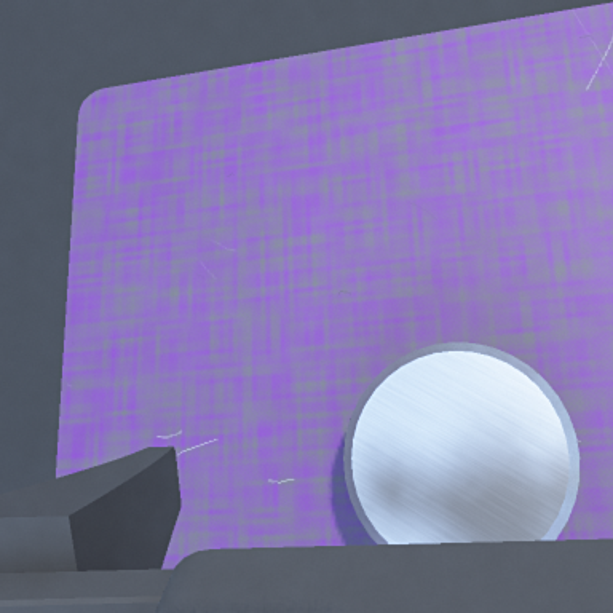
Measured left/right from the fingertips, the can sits 24 millimetres right.
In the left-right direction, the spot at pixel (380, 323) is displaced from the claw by 3 millimetres left.
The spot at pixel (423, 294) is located 152 millimetres from the end effector's fingertips.
